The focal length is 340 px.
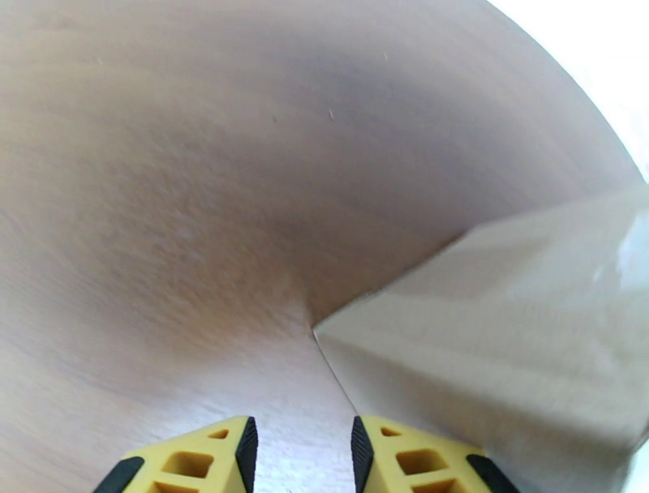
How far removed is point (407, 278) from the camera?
0.188 metres

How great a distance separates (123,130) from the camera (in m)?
0.159

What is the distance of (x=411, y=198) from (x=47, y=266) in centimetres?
21.6

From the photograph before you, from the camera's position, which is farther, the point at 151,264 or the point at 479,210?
the point at 479,210

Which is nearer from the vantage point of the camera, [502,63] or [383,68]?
[383,68]

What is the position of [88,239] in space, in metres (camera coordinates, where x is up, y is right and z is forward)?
(0.008, -0.113, 0.150)

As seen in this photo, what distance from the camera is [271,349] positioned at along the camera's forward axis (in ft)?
0.558

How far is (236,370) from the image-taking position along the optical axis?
0.539ft

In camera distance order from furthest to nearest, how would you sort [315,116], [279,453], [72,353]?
[315,116]
[279,453]
[72,353]

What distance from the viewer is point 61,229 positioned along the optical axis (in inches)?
5.72

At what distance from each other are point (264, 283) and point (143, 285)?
0.062m

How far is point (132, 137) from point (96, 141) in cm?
2.3

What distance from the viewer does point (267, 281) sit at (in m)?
0.173

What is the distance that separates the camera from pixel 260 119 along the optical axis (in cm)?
18.1

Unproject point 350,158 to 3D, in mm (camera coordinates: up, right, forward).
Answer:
(56, 25, 193)

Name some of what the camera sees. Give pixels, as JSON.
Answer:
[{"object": "box", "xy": [504, 340]}]

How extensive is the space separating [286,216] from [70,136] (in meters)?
0.137

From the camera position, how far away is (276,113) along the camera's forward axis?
7.24 inches
